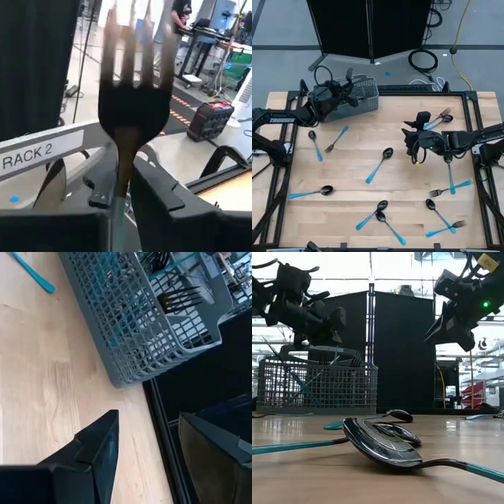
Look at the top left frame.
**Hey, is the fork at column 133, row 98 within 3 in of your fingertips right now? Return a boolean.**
True

